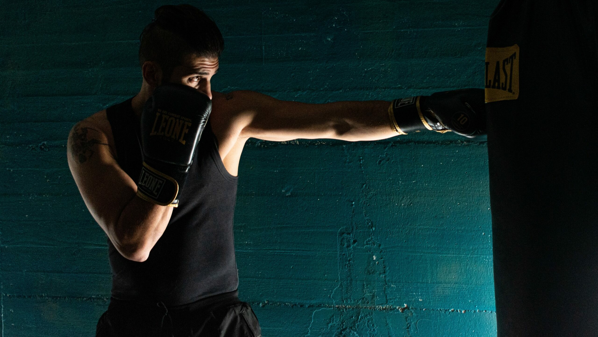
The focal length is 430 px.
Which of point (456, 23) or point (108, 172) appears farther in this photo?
point (456, 23)

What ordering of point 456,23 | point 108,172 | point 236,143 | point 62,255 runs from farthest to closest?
1. point 62,255
2. point 456,23
3. point 236,143
4. point 108,172

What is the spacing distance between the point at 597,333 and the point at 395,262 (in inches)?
42.5

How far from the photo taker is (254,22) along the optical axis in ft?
7.21

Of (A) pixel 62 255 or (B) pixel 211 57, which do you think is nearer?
(B) pixel 211 57

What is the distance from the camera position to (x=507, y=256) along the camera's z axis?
3.78ft

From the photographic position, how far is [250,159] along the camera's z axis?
224cm

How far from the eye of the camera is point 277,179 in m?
2.21

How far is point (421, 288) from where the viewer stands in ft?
6.88

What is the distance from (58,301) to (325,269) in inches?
59.9

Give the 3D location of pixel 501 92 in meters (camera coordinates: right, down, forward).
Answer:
(0.55, -0.20, 1.17)

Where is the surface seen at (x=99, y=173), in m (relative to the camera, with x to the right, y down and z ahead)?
(-0.66, 0.02, 1.43)

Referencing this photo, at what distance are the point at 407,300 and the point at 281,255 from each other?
0.66 metres

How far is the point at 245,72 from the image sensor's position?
2.21 metres

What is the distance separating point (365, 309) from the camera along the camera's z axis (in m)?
2.15

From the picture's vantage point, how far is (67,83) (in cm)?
237

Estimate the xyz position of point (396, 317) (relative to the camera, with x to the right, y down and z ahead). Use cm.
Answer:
(48, 73, 212)

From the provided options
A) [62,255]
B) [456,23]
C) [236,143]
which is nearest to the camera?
[236,143]

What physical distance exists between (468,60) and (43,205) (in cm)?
236

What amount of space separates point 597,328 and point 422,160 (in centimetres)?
111

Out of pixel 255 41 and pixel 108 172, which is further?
pixel 255 41

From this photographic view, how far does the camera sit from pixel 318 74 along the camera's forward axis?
215 centimetres

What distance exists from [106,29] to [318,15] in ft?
3.76
